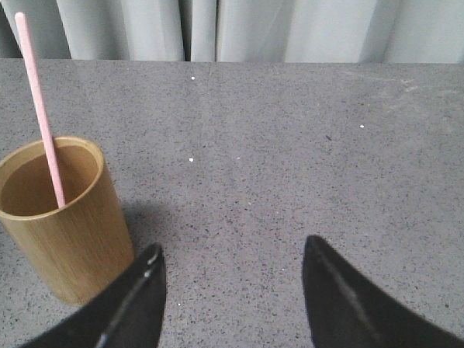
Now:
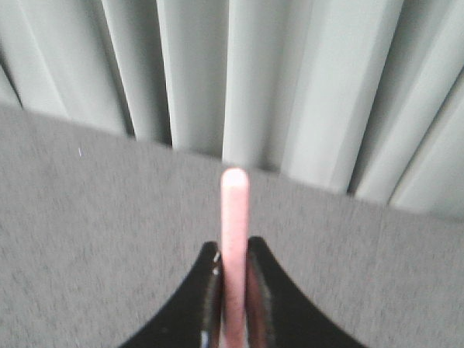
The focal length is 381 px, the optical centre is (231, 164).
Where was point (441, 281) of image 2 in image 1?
[252, 97]
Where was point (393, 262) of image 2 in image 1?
[217, 93]
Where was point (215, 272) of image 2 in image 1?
on the gripper
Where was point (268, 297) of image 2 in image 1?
on the gripper
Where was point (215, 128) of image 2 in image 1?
[59, 32]
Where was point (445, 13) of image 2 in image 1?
out of view
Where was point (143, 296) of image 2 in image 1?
[8, 153]
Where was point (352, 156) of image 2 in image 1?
[174, 24]
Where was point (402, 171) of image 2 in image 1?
[213, 27]
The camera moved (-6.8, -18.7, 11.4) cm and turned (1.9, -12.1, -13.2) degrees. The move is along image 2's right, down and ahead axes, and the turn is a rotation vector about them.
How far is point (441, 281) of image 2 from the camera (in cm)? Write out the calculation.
Same point in image 1: (252, 97)
Lens distortion: small
Corrected for the turn = (252, 97) rotated by (-1.9, 12.1, 13.2) degrees = (348, 124)
Disparity in y = 124 - 281 = -157 px
Pixels from centre = 124 - 164 = -40 px
Depth = (focal length × move down - pixels from centre × move ahead) / disparity = (381 × (-18.7) - (-40) × 11.4) / (-157) = (-7124.7 - (-456)) / (-157) = -6668.7 / (-157) = 42.5 cm
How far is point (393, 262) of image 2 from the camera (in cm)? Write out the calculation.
Same point in image 1: (217, 93)
Lens distortion: small
Corrected for the turn = (217, 93) rotated by (-1.9, 12.1, 13.2) degrees = (313, 113)
Disparity in y = 113 - 262 = -149 px
Pixels from centre = 113 - 164 = -51 px
Depth = (focal length × move down - pixels from centre × move ahead) / disparity = (381 × (-18.7) - (-51) × 11.4) / (-149) = (-7124.7 - (-581.4)) / (-149) = -6543.3 / (-149) = 43.9 cm
